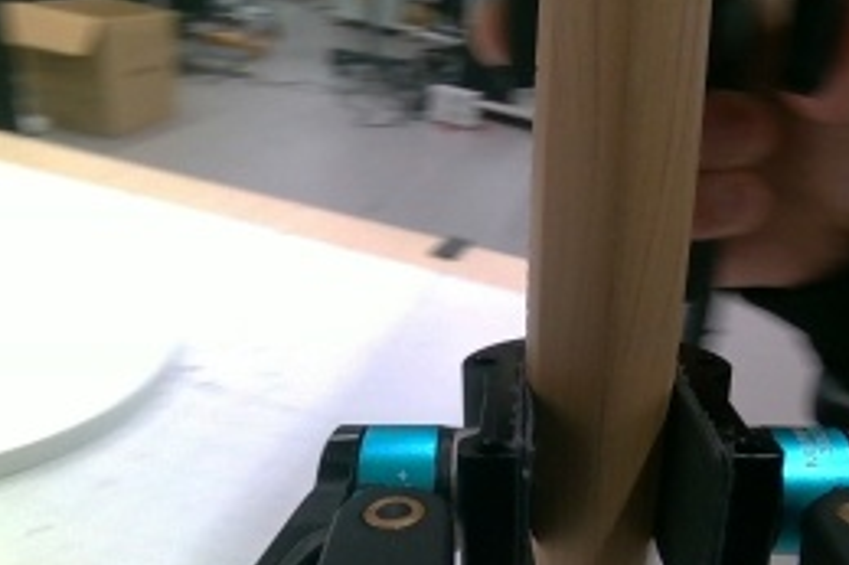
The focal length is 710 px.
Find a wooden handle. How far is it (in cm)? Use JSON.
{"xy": [625, 24], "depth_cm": 7.3}
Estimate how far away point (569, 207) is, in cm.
8.1
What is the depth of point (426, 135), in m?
3.144
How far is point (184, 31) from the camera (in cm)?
343.1
